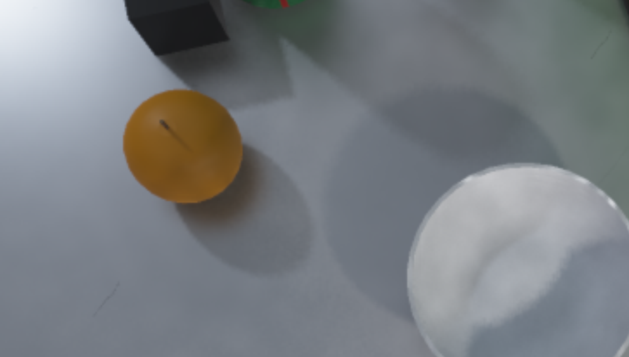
What's the camera depth reading for pixel (536,250) (inches)? Leave out the unit.
20.3
Would the bowl at (527,281) be more than 36 in from the camera in this shot?
no
is pixel (544,201) closer than 9 in to the camera
no
